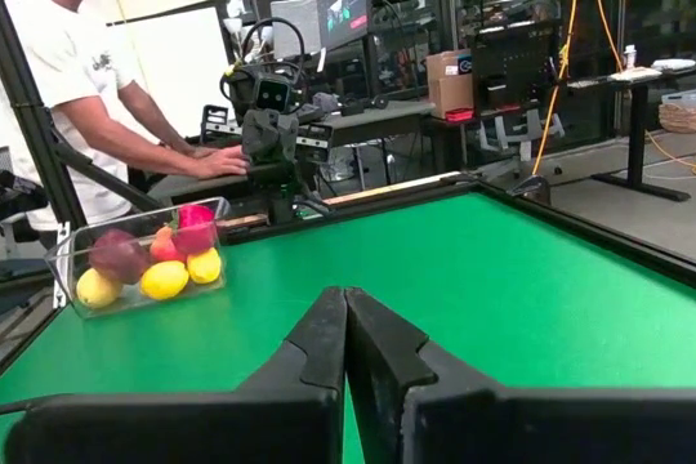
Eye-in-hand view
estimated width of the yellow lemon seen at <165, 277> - 0.065 m
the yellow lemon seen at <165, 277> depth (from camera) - 0.574 m
